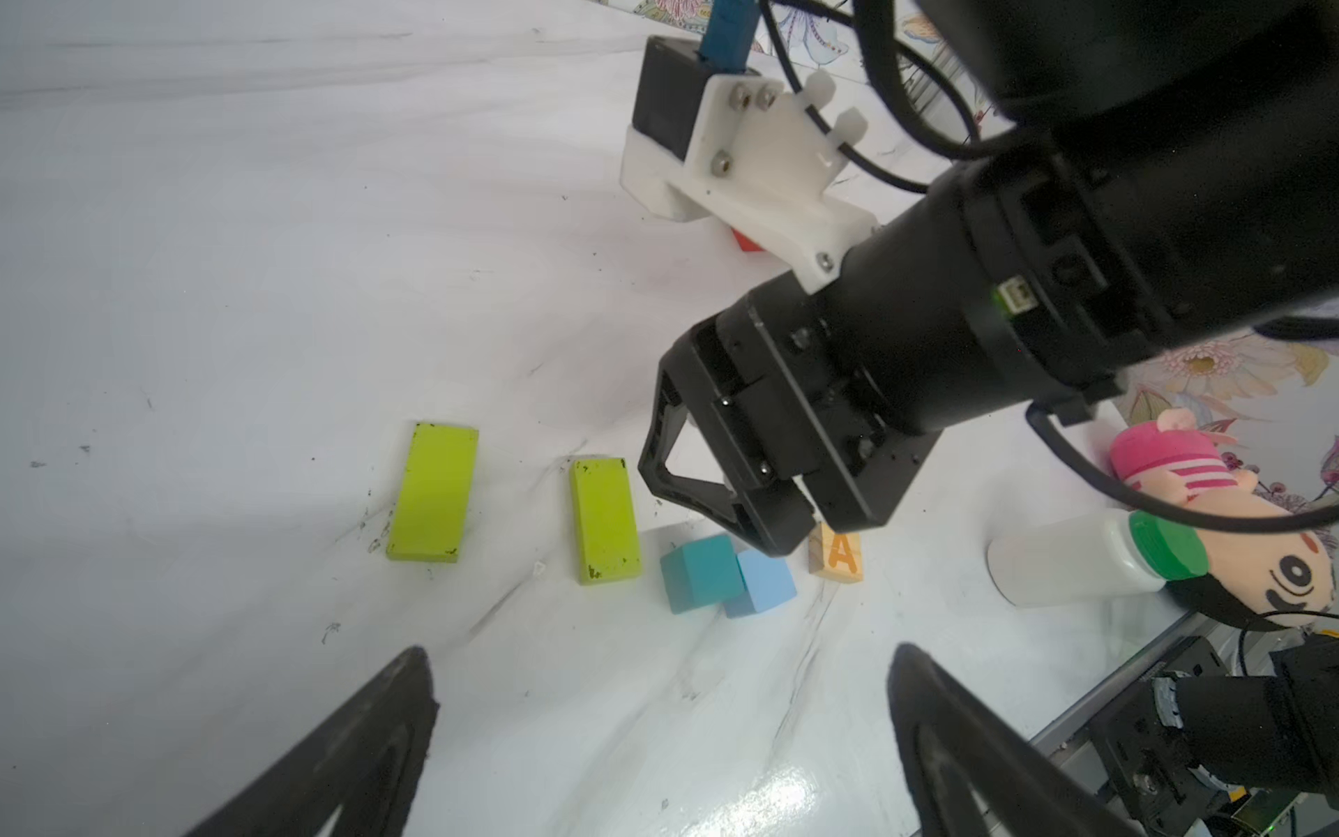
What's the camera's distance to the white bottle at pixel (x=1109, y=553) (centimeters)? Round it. roughly 29 centimeters
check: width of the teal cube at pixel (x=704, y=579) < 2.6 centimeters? nope
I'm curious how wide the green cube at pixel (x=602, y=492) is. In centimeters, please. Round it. roughly 3 centimeters
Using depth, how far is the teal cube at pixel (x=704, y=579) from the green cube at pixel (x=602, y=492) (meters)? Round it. roughly 0.07 meters
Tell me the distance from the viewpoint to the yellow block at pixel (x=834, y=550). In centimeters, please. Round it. roughly 29 centimeters
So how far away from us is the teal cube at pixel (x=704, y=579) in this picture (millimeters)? roughly 238 millimeters
